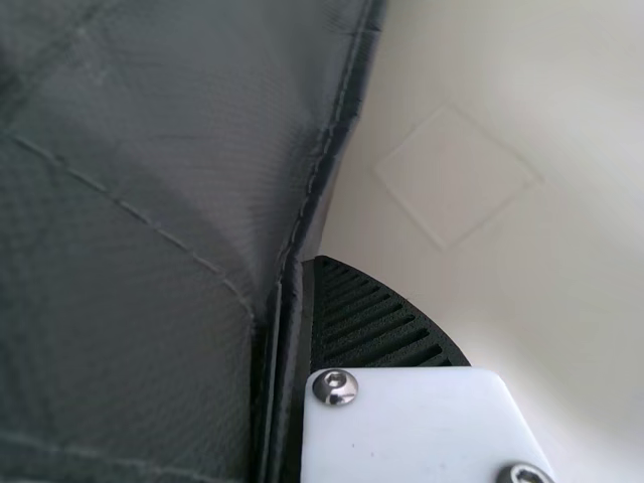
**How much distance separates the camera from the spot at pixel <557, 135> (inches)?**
6.6

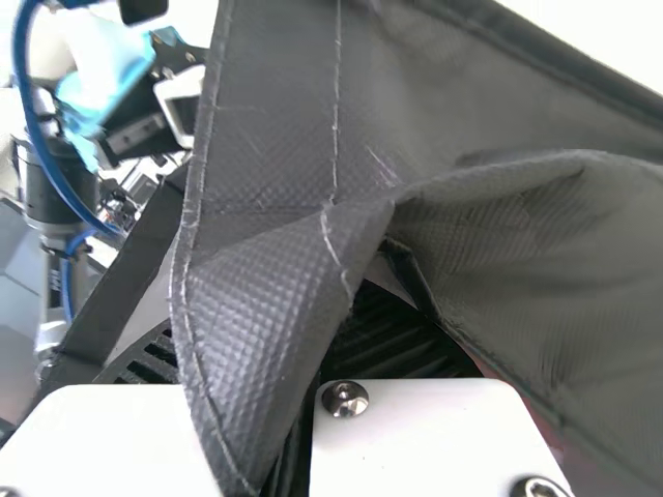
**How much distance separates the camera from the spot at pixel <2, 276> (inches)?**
77.0

